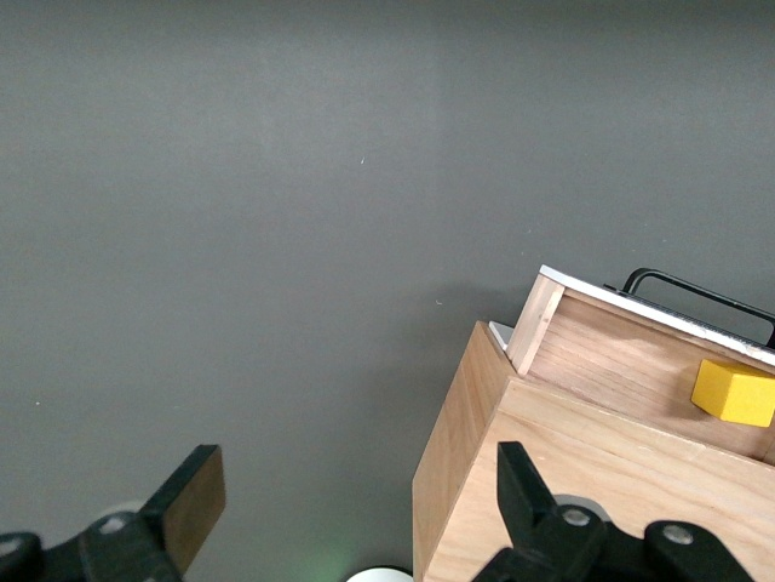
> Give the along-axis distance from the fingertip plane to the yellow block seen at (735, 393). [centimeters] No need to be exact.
In the gripper's forward direction, the gap from the tips to the yellow block seen at (735, 393) measures 28 cm.
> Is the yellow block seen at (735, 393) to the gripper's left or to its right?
To center on the yellow block seen at (735, 393), the arm must translate right.
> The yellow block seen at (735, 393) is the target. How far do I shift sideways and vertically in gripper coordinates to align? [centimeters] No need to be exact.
The sideways and vertical offset from the gripper's axis to the yellow block seen at (735, 393) is 34 cm right and 6 cm down.
